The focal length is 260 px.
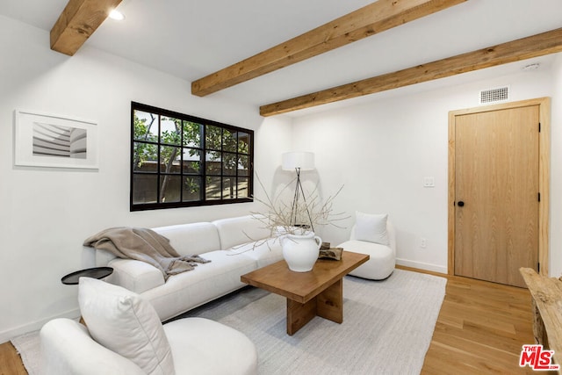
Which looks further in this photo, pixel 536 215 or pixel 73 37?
pixel 536 215

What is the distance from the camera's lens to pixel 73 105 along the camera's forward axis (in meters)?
2.37

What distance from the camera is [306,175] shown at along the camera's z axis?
16.0 feet

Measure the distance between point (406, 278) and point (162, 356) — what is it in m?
3.07

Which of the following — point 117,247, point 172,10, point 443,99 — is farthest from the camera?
point 443,99

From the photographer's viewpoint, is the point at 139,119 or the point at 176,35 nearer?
the point at 176,35

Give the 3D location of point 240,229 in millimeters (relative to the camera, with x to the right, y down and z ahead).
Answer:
(-536, 554, 3434)

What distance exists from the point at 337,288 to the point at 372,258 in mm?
1041

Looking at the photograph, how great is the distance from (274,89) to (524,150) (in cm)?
307

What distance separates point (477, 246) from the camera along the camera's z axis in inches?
129

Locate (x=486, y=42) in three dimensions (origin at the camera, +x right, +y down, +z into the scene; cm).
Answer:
(185, -130, 235)

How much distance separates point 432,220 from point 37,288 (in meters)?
4.34

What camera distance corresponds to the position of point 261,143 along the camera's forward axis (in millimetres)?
4395

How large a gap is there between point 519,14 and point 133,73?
346 centimetres

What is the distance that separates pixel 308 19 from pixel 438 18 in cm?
100

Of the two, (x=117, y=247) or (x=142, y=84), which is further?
(x=142, y=84)

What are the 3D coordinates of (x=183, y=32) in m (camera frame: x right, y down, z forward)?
(-0.83, -1.31, 2.21)

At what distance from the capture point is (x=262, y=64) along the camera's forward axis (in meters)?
2.49

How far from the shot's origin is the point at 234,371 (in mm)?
1199

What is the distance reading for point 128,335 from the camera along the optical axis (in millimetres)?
969

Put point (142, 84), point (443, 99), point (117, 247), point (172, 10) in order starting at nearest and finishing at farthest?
point (172, 10), point (117, 247), point (142, 84), point (443, 99)

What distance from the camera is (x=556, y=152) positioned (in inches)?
105

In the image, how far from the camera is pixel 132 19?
6.70 ft
